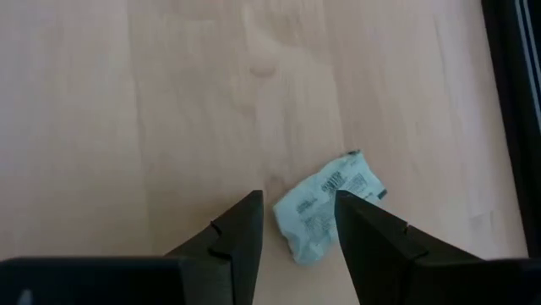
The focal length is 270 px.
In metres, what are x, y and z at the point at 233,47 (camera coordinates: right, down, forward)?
(-0.017, -0.047, 0.122)

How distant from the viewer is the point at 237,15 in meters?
0.125

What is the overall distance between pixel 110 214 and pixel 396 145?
0.483ft

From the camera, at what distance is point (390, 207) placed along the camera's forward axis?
0.499ft

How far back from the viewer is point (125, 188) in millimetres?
96

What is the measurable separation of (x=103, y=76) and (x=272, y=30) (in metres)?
0.077

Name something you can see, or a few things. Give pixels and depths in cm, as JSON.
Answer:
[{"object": "crumpled sachet", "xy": [325, 207], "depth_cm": 13.0}]

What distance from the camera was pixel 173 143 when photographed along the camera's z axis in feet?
0.347

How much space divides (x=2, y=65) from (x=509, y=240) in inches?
11.77

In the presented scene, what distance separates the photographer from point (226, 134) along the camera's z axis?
0.379ft

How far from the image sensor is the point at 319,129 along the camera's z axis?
13.7 centimetres

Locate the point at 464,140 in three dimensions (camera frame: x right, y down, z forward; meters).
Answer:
(0.136, -0.009, 0.191)

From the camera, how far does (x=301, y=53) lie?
13.8 centimetres

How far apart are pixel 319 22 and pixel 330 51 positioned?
0.054ft

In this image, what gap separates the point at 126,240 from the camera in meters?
0.095

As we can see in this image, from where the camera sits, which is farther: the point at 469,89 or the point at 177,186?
the point at 469,89

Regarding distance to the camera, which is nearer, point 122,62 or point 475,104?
point 122,62

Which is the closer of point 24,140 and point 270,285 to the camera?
point 24,140
